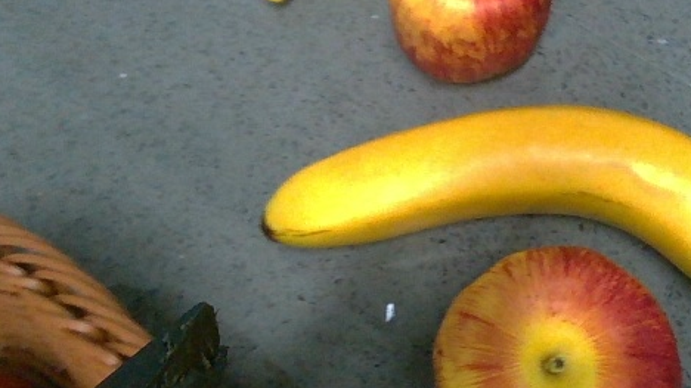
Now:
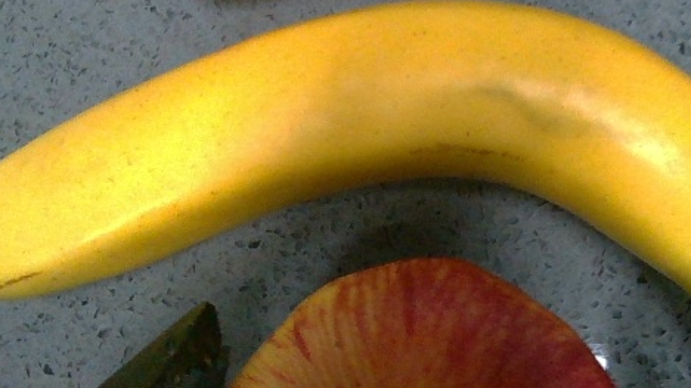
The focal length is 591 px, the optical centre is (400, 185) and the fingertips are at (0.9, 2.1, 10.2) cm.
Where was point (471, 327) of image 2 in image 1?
[597, 277]
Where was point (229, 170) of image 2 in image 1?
[453, 187]
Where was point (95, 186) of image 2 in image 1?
[374, 185]
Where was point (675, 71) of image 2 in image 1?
out of view
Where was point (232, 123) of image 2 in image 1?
[460, 161]
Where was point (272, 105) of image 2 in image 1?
[484, 154]
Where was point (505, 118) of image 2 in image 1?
[624, 182]
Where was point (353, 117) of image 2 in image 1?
[532, 168]
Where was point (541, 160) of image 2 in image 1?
[642, 210]
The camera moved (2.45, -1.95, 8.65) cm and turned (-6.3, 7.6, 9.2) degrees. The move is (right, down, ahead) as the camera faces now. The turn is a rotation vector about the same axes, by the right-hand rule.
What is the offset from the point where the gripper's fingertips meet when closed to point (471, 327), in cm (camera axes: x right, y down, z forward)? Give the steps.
In image 1: (597, 277)
Lens distortion: small
Corrected for the turn = (597, 277) rotated by (6.3, -7.6, -9.2) degrees = (519, 184)
Shift in y = 184 - 327 = -143 px
Pixels from centre = 184 - 185 = -1 px
Depth = (focal length * move down - pixels from centre * move ahead) / shift = (591 * (-1.95) - (-1) * 8.65) / (-143) = (-1152.45 - (-8.65)) / (-143) = -1143.8 / (-143) = 8.0 cm
Right of the camera = (x - centre x) * depth / focal length = (471 - 400) * 8.0 / 591 = 1.0 cm
Down from the camera = (y - centre y) * depth / focal length = (327 - 185) * 8.0 / 591 = 1.9 cm
From the fingertips = (right, down, depth) - fingertips = (1.0, 1.9, 8.0) - (0.9, 2.1, 10.2) = (0.1, -0.2, -2.2) cm
Would closing now pinch that exact spot? maybe
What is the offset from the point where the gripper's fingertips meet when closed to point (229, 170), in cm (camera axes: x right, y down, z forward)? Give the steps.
In image 1: (453, 187)
Lens distortion: small
Corrected for the turn = (453, 187) rotated by (6.3, -7.6, -9.2) degrees = (369, 120)
Shift in x = 369 - 229 = 140 px
Pixels from centre = 369 - 400 = -31 px
Depth = (focal length * move right - pixels from centre * move ahead) / shift = (591 * 2.45 - (-31) * 8.65) / 140 = (1447.95 - (-268.15)) / 140 = 1716.1 / 140 = 12.3 cm
Right of the camera = (x - centre x) * depth / focal length = (229 - 400) * 12.3 / 591 = -3.6 cm
Down from the camera = (y - centre y) * depth / focal length = (170 - 185) * 12.3 / 591 = -0.3 cm
From the fingertips = (right, down, depth) - fingertips = (-3.6, -0.3, 12.3) - (0.9, 2.1, 10.2) = (-4.5, -2.4, 2.1) cm
Would closing now pinch that exact spot? no
